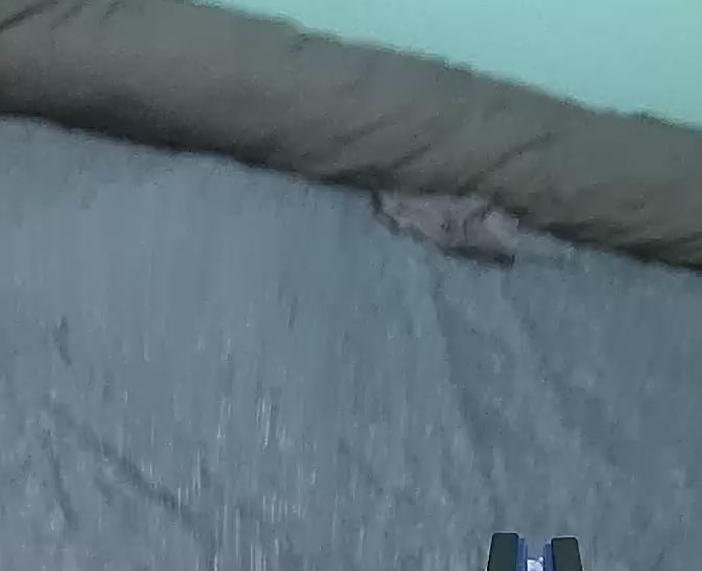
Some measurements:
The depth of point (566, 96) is 119 cm.
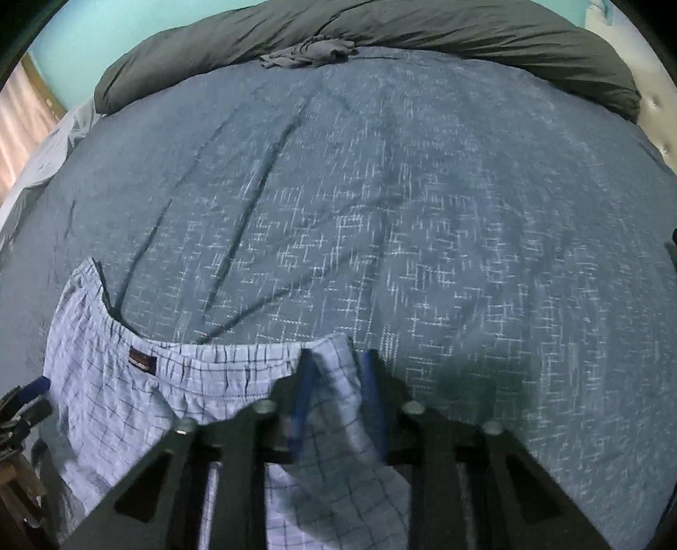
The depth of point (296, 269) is 16 cm.
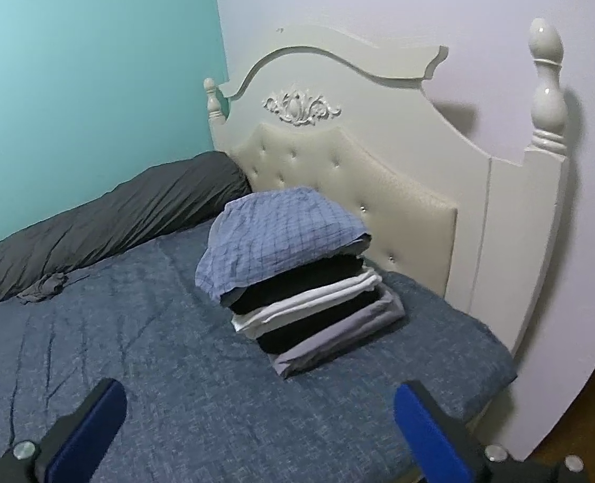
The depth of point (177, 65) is 121 cm.
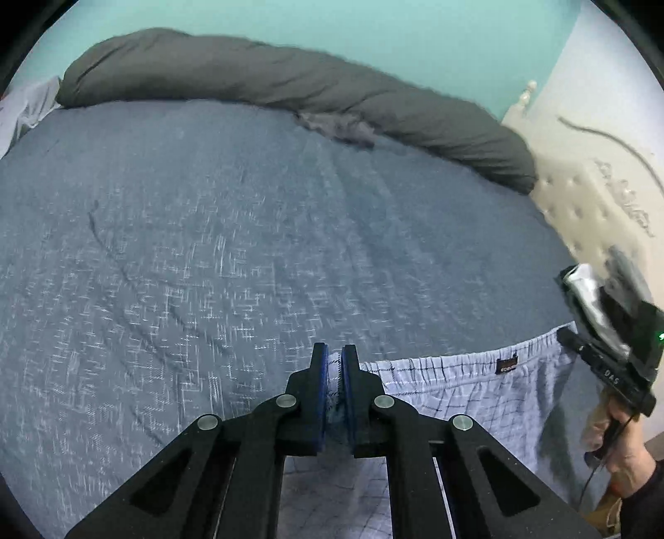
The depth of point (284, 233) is 29 cm.
